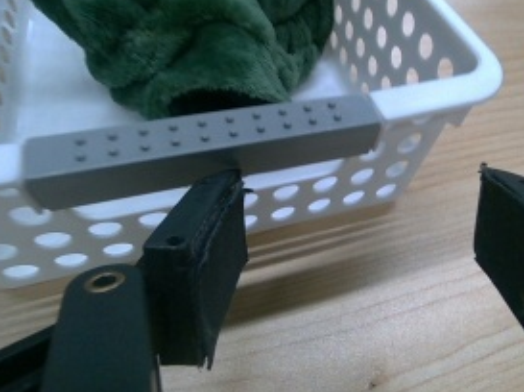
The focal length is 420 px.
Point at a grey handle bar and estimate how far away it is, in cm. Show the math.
Position in the image: (200, 147)
Endpoints: (22, 177), (380, 124)
Apparent size = sqrt((380 - 22)^2 + (177 - 124)^2) = 362 px
Actual size ≈ 8.0 cm
Depth = focal length * actual size / apparent size = 420 * 8.0 / 362 = 9.3 cm
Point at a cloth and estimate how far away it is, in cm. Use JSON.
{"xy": [179, 22], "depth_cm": 16.4}
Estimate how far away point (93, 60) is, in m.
0.170
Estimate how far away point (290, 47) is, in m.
0.208
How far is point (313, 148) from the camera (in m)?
0.106
